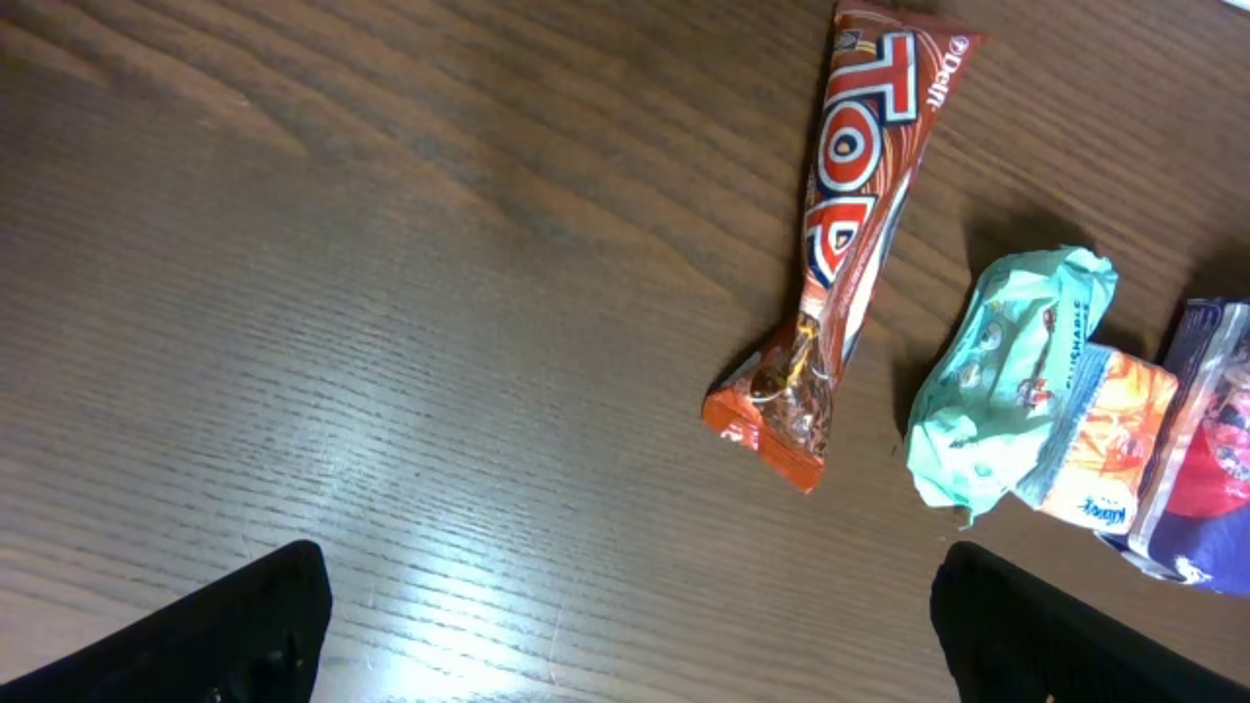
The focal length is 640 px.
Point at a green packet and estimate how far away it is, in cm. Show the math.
Position in the image: (991, 397)
Endpoints: (938, 507), (1068, 247)
Apparent size = sqrt((1068 - 938)^2 + (507 - 247)^2) = 291 px
Real size: about 11.0 cm
Depth = focal length * real size / apparent size = 640 * 11.0 / 291 = 24.2 cm
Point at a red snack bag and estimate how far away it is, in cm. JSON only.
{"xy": [901, 55], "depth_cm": 20.9}
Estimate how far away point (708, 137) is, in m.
0.231
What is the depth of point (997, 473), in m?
0.238
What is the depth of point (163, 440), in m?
0.218
